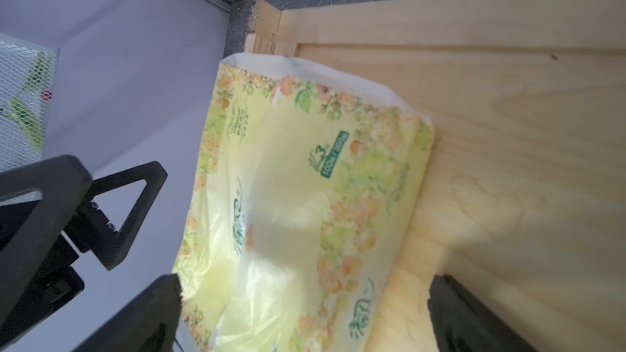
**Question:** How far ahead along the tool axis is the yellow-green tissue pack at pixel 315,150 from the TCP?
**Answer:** Approx. 2.0 centimeters.

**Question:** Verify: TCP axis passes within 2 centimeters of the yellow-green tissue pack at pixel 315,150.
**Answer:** No.

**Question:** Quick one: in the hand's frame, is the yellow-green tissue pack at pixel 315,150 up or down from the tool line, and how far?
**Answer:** Up by 4.4 centimeters.

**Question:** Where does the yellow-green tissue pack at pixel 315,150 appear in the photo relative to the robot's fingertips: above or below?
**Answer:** Above.

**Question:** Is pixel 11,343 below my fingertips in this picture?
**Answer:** Yes.

